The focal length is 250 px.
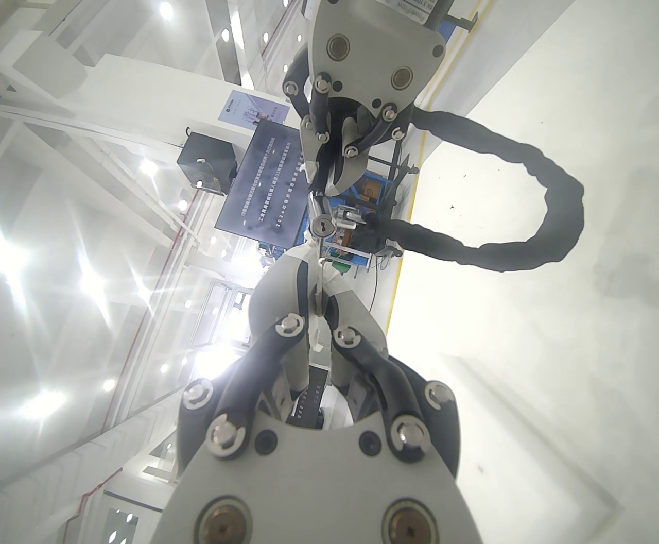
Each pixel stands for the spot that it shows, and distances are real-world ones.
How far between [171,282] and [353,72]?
609.6 cm

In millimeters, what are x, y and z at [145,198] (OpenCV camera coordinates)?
(-3450, -1458, 4728)

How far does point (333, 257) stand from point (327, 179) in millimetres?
4090

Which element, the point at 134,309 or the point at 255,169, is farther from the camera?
the point at 134,309

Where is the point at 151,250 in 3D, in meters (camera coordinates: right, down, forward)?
(-3.719, -0.482, 5.303)

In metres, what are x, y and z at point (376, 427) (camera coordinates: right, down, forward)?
(0.015, 0.040, 0.063)

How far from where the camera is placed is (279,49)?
4859 mm

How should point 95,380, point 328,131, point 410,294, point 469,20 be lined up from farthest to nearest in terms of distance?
point 95,380, point 469,20, point 410,294, point 328,131

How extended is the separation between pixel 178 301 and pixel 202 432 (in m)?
6.277

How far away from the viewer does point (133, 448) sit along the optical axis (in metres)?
4.799

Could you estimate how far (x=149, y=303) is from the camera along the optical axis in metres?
5.290

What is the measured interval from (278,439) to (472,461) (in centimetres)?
36.8

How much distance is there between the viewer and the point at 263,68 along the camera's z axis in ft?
16.145

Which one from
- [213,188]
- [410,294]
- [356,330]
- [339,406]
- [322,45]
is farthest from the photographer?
[213,188]

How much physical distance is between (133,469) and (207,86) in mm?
7235

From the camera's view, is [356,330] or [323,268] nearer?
[356,330]

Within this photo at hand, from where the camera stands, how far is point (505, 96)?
0.458m

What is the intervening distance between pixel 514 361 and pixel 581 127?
315 millimetres

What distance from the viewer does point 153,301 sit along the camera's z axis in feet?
17.137

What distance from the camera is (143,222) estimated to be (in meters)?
4.938

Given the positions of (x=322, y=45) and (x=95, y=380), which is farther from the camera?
(x=95, y=380)

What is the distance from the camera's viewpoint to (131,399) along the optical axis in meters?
4.887

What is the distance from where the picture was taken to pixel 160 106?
3434mm
